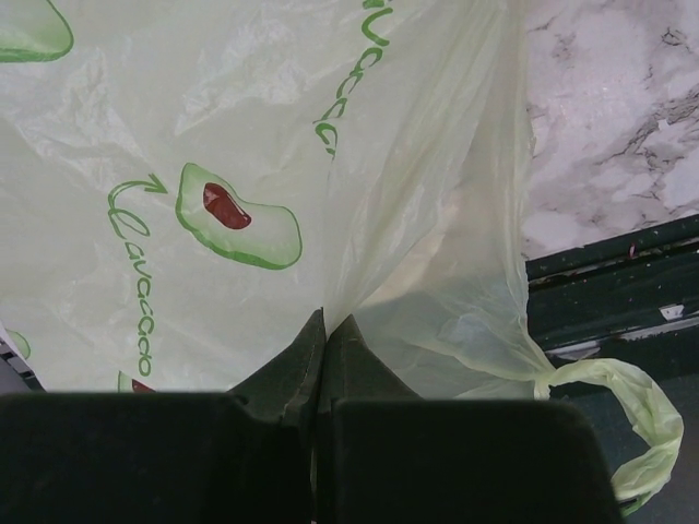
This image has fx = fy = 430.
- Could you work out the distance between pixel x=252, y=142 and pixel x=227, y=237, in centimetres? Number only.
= 6.8
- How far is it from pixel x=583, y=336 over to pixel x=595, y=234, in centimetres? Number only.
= 9.7
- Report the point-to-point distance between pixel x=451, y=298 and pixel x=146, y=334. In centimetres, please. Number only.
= 23.2
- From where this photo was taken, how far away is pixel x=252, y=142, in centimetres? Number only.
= 26.8
